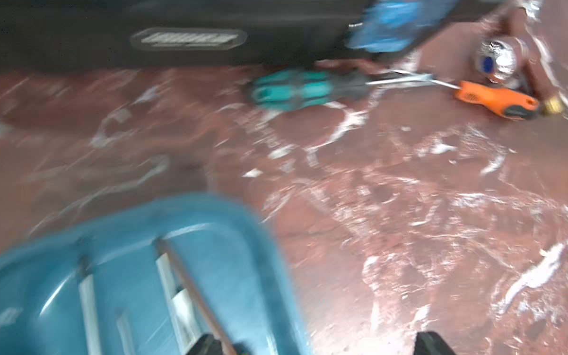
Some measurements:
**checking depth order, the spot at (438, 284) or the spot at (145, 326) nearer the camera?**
spot at (145, 326)

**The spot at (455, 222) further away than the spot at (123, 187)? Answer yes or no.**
Yes

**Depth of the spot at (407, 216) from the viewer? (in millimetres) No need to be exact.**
275

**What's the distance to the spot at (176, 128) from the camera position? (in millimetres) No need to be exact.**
249

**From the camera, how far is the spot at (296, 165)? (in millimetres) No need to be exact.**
263

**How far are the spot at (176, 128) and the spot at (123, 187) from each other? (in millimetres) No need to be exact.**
54

